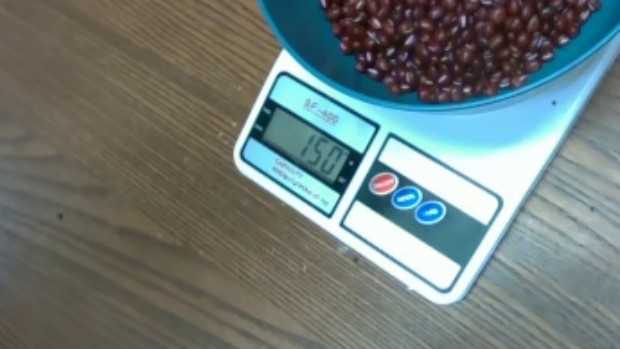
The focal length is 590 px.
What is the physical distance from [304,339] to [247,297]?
43 millimetres

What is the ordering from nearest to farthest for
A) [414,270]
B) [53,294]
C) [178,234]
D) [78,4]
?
[414,270] < [178,234] < [53,294] < [78,4]

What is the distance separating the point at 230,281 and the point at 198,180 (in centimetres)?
6.6

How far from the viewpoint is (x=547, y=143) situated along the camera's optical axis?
270mm

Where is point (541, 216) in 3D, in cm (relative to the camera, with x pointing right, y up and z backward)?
(11.7, -2.1, -28.5)

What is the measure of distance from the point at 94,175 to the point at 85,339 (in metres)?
0.108

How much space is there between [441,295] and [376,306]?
41 mm

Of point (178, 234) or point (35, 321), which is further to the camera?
point (35, 321)

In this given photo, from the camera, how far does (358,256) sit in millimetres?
319

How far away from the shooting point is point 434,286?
0.286m

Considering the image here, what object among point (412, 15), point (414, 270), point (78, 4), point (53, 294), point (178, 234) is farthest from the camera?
point (78, 4)

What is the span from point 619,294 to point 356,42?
0.568 feet

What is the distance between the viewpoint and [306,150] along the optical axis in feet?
1.063

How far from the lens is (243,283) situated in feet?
1.127

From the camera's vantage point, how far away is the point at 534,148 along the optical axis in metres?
0.272

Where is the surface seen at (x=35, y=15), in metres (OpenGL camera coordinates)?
(-0.197, 0.113, -0.440)

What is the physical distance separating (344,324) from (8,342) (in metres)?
0.247

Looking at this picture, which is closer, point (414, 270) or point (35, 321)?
point (414, 270)

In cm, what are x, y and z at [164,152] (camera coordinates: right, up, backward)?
(-9.2, 1.4, -37.9)

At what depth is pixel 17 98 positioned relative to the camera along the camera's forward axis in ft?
1.430

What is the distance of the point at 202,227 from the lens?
0.360 meters

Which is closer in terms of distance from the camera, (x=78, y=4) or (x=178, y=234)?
(x=178, y=234)

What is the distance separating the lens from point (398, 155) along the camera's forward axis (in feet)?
0.977
